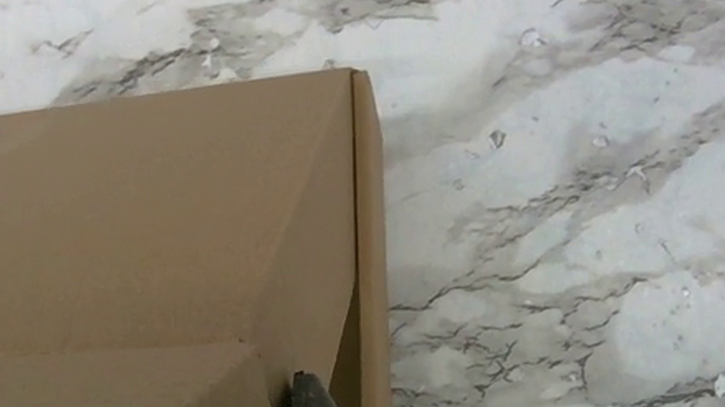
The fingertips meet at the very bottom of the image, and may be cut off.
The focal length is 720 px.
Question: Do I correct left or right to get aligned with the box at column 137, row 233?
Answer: Left

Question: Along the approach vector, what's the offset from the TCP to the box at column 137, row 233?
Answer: 4.6 cm

